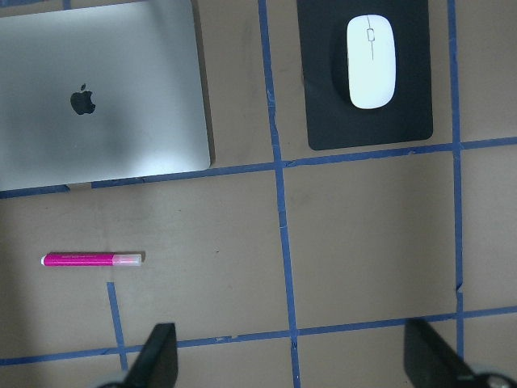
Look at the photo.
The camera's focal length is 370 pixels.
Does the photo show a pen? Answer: Yes
